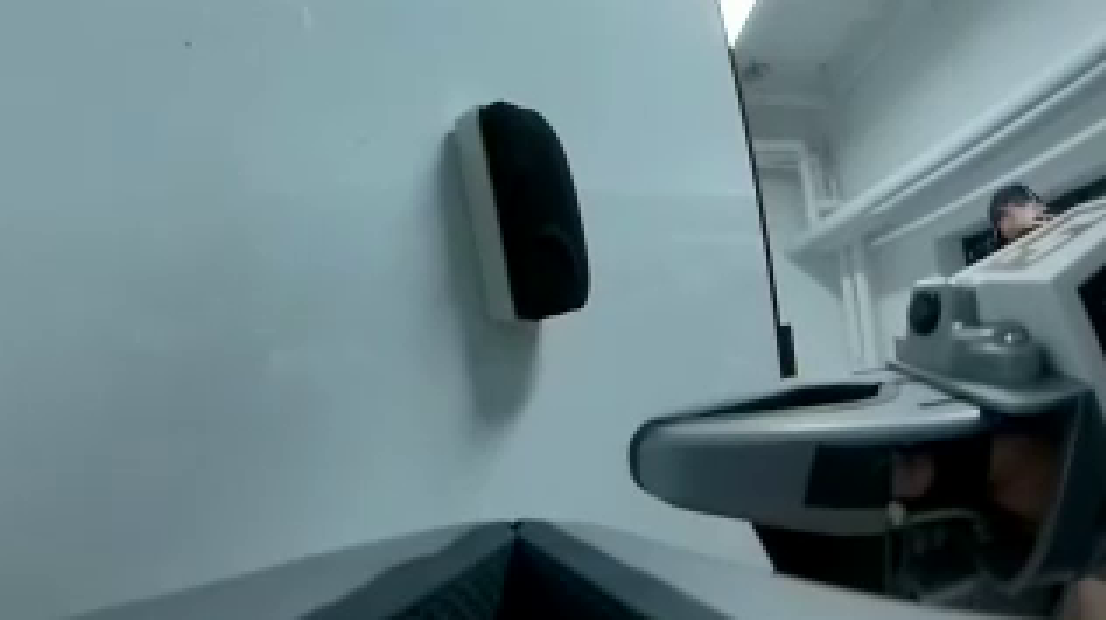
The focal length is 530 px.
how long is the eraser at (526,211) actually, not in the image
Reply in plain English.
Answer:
Approximately 9.9 cm.
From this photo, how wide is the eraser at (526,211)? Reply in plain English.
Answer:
Something like 4.9 cm.
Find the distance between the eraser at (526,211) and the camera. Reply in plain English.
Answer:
About 22.9 cm from the camera.
